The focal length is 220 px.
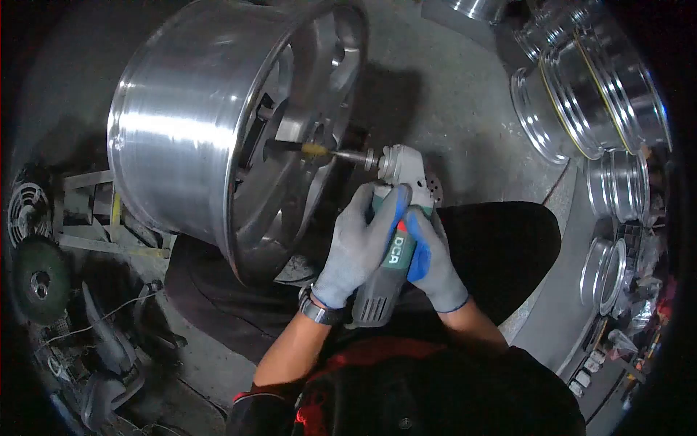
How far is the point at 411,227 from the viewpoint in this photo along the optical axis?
0.238 metres

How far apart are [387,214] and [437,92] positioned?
707mm

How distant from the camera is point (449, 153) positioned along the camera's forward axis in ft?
2.253

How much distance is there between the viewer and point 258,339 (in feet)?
1.044

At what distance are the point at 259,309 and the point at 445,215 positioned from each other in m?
0.423

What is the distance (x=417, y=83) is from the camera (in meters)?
0.671

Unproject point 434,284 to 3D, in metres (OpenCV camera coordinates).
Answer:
(0.126, 0.085, 0.281)

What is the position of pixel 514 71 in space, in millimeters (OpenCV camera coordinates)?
(792, -701, 609)

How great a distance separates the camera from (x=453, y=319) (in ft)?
0.937

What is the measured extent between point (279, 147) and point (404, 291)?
1.061ft

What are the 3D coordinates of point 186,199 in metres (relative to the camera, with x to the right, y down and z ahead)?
(-0.179, -0.026, 0.207)

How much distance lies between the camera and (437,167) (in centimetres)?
69.1

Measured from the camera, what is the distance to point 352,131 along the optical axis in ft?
1.996

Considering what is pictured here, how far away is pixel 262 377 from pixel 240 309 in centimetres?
11.7

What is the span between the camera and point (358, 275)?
0.252 metres

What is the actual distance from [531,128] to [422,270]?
913mm

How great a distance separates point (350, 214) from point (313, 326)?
6.08 inches

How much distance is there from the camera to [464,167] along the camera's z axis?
2.262 ft

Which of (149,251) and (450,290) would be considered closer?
(450,290)
